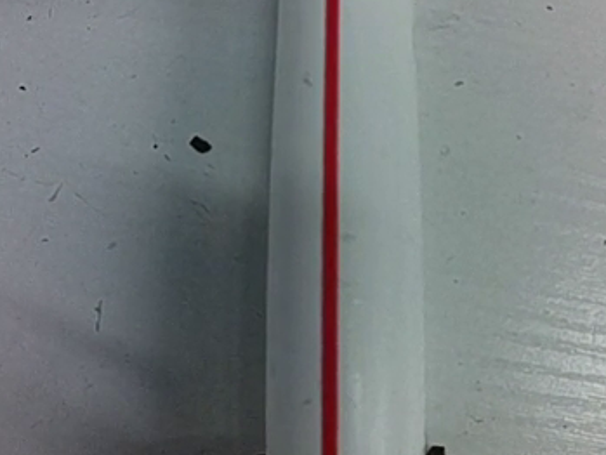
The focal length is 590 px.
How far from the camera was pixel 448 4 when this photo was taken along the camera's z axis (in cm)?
11.4

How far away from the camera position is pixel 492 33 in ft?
0.362

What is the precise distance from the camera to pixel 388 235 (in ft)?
0.308

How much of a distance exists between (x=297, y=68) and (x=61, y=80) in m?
0.067

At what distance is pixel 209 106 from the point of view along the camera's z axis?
12.3cm

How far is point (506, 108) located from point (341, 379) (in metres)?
0.060

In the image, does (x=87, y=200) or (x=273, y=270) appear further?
(x=87, y=200)

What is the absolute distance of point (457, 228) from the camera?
0.344 feet

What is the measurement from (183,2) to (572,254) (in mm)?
102

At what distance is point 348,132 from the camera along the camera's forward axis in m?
0.097

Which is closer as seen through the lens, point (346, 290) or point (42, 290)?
point (346, 290)

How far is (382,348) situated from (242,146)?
52 millimetres

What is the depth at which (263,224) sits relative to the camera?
0.114 meters

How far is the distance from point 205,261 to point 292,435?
0.042 m

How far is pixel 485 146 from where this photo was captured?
0.106 metres

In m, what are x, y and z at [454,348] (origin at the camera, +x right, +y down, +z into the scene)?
(0.026, 0.022, 0.101)

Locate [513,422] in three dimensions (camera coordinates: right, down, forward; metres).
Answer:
(0.036, 0.035, 0.096)

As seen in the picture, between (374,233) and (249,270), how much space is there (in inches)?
1.20

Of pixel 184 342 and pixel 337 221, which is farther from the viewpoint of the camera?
pixel 184 342

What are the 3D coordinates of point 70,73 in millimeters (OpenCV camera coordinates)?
(-58, -37, 135)

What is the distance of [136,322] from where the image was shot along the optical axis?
0.385 ft
